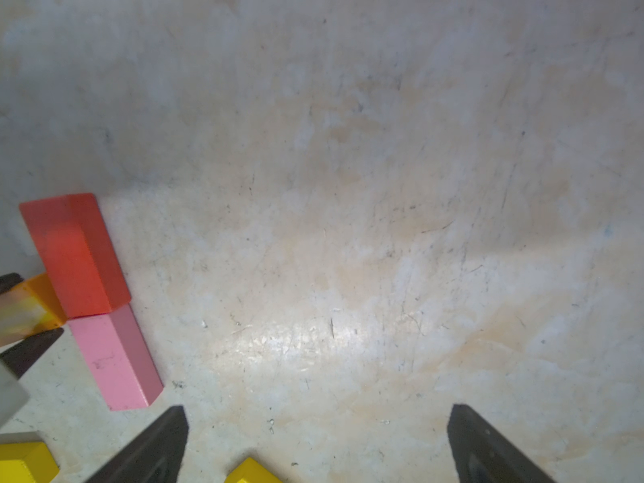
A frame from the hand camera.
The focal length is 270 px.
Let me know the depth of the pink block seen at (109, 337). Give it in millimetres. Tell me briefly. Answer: 152mm.
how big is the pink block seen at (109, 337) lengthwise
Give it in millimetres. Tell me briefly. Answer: Around 59mm long.
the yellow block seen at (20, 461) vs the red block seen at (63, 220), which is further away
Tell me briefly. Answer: The yellow block is farther.
